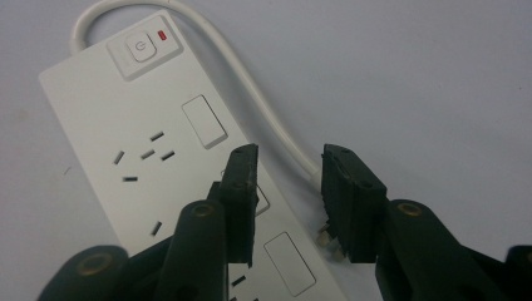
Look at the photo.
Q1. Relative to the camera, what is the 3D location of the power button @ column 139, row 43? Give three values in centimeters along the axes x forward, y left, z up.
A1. [15.8, 7.3, 6.2]

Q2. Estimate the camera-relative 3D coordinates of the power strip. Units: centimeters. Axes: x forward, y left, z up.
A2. [15.1, 6.4, 1.3]

